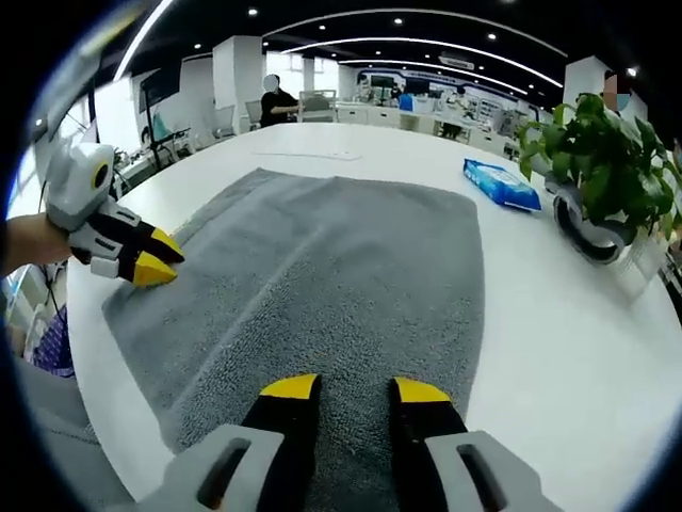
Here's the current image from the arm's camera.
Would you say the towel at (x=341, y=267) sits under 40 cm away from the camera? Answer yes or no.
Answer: yes
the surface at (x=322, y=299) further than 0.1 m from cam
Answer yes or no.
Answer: yes
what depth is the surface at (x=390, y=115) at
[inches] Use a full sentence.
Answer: The surface at (x=390, y=115) sits 80.1 in from the camera.
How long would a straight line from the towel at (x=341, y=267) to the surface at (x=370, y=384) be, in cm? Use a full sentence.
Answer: The distance separating the towel at (x=341, y=267) and the surface at (x=370, y=384) is roughly 9.1 cm.
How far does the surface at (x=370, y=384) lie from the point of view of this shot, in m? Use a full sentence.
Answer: Relative to the camera, the surface at (x=370, y=384) sits at a depth of 0.108 m.
